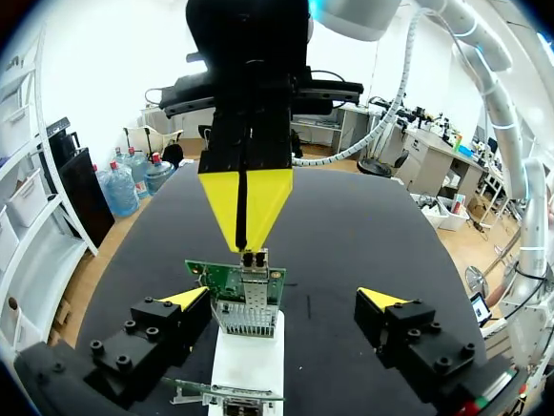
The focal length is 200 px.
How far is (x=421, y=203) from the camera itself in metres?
1.552

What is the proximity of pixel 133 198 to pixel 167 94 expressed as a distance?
5.743 ft

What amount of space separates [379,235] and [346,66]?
8.907 feet

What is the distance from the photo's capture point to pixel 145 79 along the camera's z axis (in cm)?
180.3

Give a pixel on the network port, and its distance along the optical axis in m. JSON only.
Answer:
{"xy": [256, 282], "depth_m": 0.126}

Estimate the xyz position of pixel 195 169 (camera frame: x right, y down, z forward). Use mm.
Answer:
(-228, -110, 527)

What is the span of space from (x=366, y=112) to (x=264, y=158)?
98.98 inches

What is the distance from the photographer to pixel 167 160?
1.746 metres

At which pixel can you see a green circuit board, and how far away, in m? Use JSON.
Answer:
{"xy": [216, 276], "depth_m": 0.128}

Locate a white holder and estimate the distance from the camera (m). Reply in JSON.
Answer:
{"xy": [249, 365], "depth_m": 0.170}

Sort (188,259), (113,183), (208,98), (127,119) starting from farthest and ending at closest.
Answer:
(127,119) > (113,183) > (188,259) > (208,98)

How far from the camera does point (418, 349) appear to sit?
44 mm

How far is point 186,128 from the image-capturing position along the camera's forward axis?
275.2 cm

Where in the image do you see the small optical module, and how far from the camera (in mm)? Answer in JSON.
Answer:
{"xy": [251, 260], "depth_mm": 118}

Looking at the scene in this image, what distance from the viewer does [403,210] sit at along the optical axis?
439mm

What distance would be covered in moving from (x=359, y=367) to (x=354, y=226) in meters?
0.268

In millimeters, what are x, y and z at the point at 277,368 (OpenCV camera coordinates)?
(-1, 177, 170)

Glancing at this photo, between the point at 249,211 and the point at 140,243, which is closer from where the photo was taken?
the point at 249,211

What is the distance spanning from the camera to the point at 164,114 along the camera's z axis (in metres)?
2.457

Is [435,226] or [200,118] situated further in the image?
[200,118]

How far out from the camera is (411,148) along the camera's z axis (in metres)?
1.559
